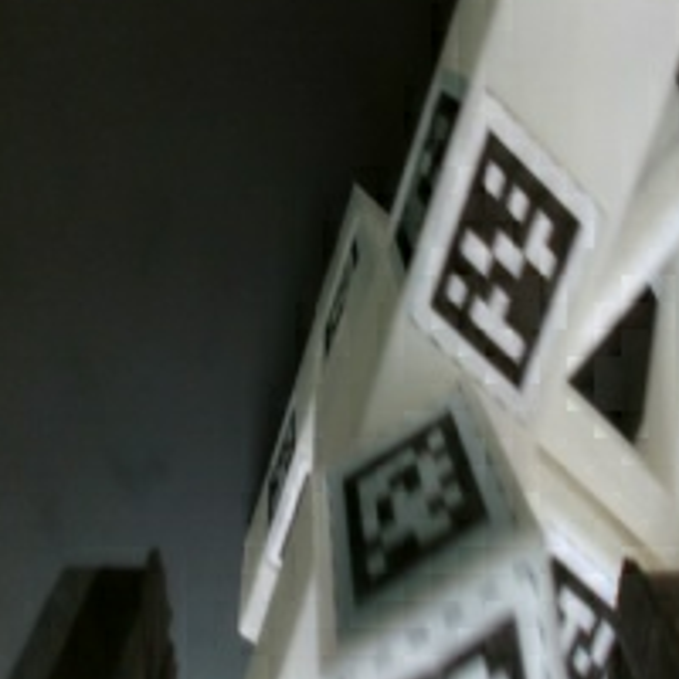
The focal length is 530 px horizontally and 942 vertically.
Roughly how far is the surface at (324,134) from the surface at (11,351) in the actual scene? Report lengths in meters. approx 0.122 m
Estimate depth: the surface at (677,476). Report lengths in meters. Roughly 0.109 m.
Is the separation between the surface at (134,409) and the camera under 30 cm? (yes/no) yes
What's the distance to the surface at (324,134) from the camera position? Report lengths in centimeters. Close to 18.9 cm.
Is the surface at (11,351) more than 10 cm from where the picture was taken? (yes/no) yes
